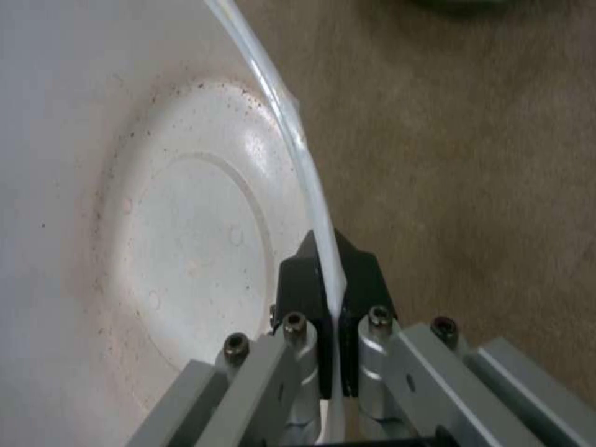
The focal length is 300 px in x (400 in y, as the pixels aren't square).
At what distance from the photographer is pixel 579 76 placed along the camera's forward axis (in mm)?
523

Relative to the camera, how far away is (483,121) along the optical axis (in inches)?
23.94

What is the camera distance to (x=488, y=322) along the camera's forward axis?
661mm

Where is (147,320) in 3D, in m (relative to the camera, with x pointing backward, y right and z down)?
(-0.213, -0.107, 0.052)

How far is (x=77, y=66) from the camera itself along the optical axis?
177 millimetres

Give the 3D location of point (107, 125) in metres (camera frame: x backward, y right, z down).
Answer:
(-0.199, -0.127, -0.049)

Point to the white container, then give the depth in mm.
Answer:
(156, 230), 209 mm

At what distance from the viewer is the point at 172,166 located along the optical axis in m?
0.203

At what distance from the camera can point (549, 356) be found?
618 mm

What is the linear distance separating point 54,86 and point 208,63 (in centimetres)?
9.3

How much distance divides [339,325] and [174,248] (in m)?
0.144

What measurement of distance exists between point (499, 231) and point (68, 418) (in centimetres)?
71.0

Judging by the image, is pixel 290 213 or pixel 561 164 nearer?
pixel 290 213

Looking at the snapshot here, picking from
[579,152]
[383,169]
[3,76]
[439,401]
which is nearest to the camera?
[439,401]

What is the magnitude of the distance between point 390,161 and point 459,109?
161 millimetres

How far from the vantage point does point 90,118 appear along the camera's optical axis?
19.4cm

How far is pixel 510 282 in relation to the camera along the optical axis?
62.5 centimetres

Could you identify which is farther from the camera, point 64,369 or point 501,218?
point 501,218
